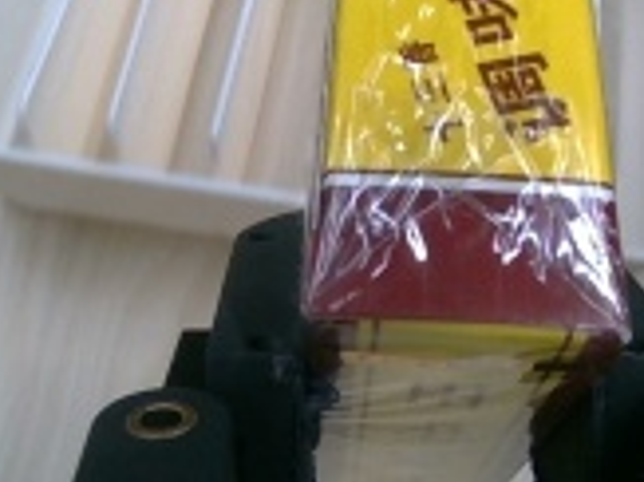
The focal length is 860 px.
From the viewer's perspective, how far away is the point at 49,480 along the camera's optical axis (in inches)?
9.92

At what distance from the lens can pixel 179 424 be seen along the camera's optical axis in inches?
2.95

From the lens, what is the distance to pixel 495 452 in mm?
94

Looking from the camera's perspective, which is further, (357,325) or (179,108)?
(179,108)

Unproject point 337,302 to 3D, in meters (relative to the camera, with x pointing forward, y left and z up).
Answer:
(0.070, -0.001, -0.005)

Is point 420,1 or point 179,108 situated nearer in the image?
point 420,1

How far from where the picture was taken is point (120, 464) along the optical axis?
6.7cm

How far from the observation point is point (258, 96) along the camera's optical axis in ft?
0.989

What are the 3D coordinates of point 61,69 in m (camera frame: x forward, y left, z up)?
(0.248, 0.075, 0.050)

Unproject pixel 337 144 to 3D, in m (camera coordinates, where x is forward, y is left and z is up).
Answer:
(0.075, -0.001, 0.008)

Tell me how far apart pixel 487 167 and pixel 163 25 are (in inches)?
8.26

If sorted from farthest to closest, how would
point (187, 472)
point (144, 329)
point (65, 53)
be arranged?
1. point (144, 329)
2. point (65, 53)
3. point (187, 472)

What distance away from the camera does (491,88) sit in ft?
0.251

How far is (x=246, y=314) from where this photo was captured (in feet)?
0.279

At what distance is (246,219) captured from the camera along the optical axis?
0.254 m

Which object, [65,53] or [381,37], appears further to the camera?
[65,53]

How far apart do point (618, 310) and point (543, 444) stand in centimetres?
2.6

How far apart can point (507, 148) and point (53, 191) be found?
0.687 ft

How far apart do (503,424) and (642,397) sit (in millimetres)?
15

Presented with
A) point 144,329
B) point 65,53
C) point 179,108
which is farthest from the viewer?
point 179,108

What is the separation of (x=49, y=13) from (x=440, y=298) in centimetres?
27.2

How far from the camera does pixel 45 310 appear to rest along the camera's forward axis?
0.273 meters

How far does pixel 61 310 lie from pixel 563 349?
0.743 feet
